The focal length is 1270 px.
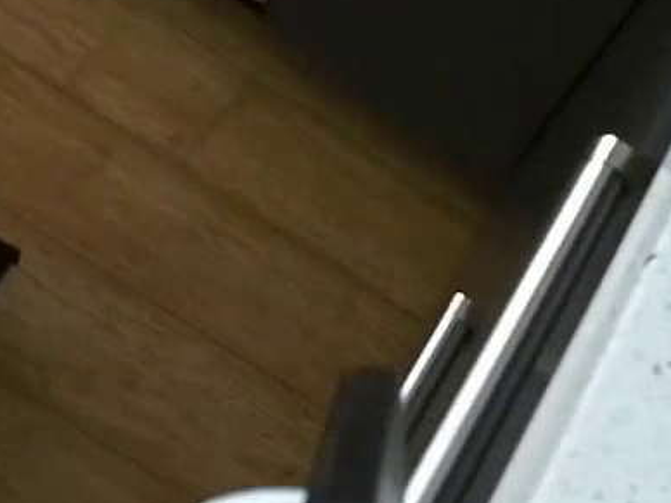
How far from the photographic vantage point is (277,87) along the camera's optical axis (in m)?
1.298

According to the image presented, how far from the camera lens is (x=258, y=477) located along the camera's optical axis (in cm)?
111.9

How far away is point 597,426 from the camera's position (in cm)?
22.9

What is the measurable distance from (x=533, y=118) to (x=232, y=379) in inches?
14.24

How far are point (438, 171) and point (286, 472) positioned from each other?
1.170 feet

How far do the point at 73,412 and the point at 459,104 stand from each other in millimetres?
446

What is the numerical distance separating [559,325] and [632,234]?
0.123 feet

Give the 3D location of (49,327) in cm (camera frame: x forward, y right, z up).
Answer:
(113.7, -24.3, -6.6)

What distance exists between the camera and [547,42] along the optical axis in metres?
1.078

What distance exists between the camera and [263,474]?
112.2cm

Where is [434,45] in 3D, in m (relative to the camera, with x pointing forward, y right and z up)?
(1.160, 0.092, 0.188)

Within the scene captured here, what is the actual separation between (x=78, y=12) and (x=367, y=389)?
1.186 m

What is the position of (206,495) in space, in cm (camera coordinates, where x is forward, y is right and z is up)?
(110.3, -10.7, -20.9)

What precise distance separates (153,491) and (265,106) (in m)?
0.405

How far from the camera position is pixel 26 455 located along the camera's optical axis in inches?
42.63

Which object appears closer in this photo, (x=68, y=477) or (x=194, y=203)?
(x=68, y=477)

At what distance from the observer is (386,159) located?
128.8cm

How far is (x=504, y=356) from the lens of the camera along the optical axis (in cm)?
30.6

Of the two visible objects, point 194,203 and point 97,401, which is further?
point 194,203

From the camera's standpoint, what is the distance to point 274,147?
1265 millimetres
